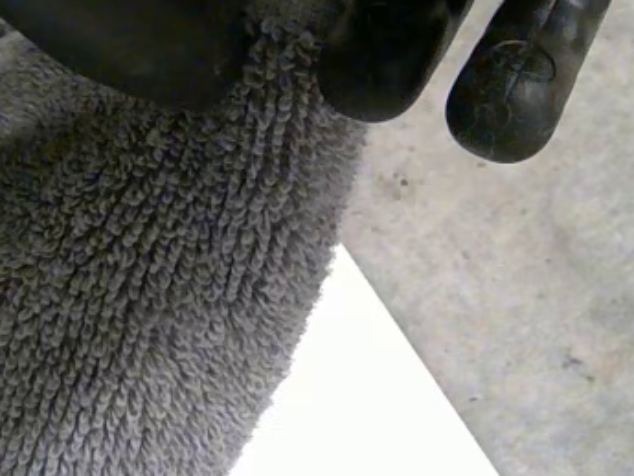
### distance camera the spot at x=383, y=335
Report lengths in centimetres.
62

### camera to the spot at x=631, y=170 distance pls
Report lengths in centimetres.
59

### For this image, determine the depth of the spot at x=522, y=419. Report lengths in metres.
0.64

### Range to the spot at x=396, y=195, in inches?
25

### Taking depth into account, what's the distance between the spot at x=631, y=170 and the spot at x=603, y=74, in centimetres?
8

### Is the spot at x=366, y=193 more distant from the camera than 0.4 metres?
Yep

